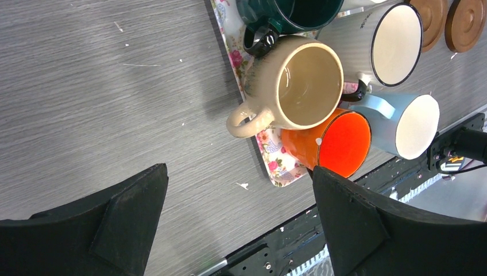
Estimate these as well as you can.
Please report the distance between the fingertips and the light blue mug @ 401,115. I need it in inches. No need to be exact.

9 inches

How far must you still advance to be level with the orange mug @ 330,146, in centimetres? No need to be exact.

10 centimetres

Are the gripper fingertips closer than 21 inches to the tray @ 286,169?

yes

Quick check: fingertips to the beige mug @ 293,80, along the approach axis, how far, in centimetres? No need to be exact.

17 centimetres

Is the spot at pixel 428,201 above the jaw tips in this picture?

no

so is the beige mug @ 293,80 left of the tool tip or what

no

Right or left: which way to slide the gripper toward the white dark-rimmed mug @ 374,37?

right

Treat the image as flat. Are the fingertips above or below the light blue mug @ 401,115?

below

